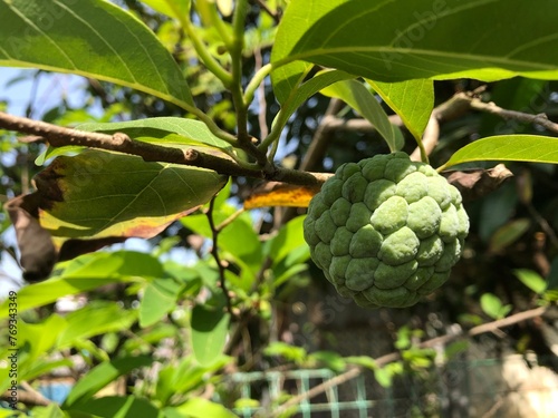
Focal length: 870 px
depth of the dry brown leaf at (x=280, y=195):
43.5 cm.
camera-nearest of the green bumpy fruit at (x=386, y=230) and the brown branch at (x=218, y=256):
The green bumpy fruit.
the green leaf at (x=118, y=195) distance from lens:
35.3 cm.
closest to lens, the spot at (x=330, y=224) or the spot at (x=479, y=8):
The spot at (x=479, y=8).
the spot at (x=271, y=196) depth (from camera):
44.0 cm.
